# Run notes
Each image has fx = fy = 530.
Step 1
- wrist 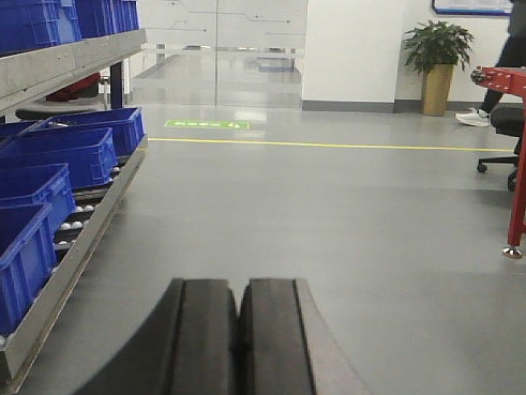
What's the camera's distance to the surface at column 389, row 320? About 6.1 feet
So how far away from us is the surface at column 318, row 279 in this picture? About 6.9 feet
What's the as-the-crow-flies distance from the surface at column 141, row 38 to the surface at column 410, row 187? About 5.9 feet
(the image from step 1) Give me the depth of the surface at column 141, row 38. About 7.9 feet
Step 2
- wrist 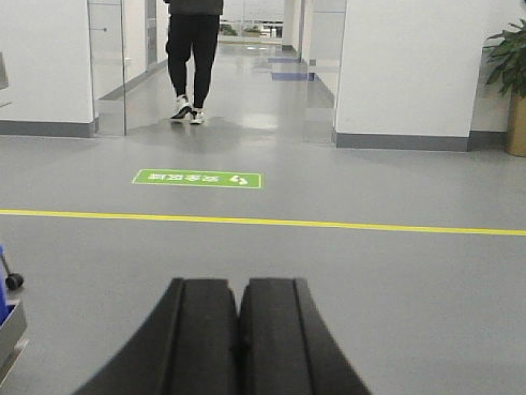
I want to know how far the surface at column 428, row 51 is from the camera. About 11.9 feet
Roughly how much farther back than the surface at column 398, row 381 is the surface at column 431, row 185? About 5.1 feet
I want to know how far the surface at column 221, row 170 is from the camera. About 10.4 feet
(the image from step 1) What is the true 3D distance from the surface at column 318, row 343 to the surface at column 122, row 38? About 6.8 feet
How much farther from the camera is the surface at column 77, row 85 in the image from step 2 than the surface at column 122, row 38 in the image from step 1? 5.4 feet
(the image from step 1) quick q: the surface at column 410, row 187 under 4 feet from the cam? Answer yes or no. No
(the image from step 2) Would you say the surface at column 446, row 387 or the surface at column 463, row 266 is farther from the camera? The surface at column 463, row 266
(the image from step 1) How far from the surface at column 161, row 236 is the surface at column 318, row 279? About 2.5 feet
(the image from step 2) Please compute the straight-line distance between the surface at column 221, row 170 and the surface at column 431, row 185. About 4.0 feet
